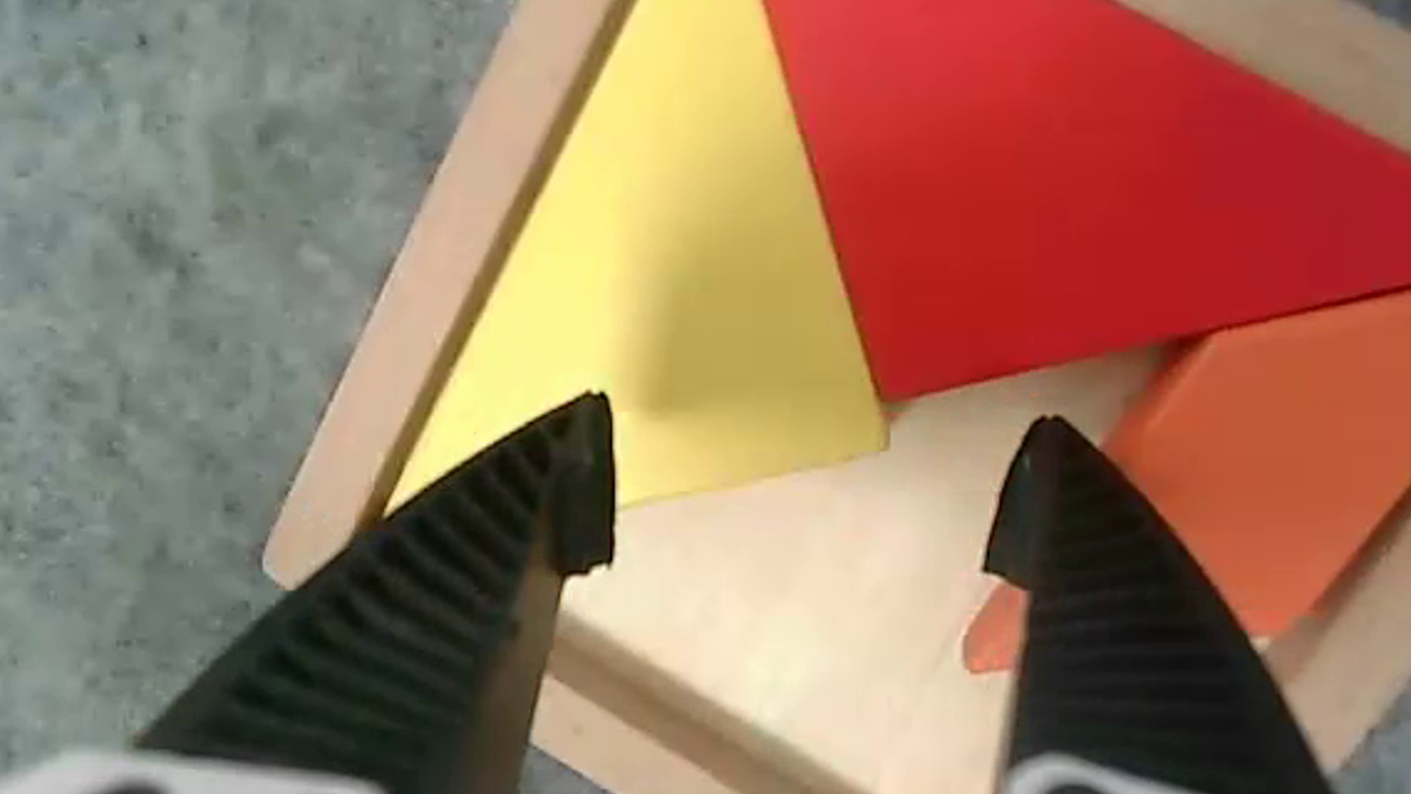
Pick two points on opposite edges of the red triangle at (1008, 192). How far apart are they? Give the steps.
Real span ≈ 4.8 cm
Edge pixels: (904, 395), (1108, 0)
Span in the image = sqrt((1108 - 904)^2 + (395 - 0)^2) = 445 px
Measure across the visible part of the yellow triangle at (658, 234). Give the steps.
Real span ≈ 4.2 cm
Edge pixels: (546, 179), (857, 333)
Span in the image = sqrt((857 - 546)^2 + (333 - 179)^2) = 347 px
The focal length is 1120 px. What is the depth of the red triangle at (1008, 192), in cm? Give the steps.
Distance = focal length * real span / span in the image = 1120 * 4.8 / 445 = 12.1 cm
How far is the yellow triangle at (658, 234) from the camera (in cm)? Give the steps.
Distance = focal length * real span / span in the image = 1120 * 4.2 / 347 = 13.6 cm
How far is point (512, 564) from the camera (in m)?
0.10
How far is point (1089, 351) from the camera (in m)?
0.12
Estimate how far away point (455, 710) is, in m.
0.08
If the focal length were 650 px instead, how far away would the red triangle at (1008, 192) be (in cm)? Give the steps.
Distance = focal length * real span / span in the image = 650 * 4.8 / 445 = 7.0 cm
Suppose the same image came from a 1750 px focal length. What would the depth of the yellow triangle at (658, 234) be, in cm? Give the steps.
Distance = focal length * real span / span in the image = 1750 * 4.2 / 347 = 21.2 cm
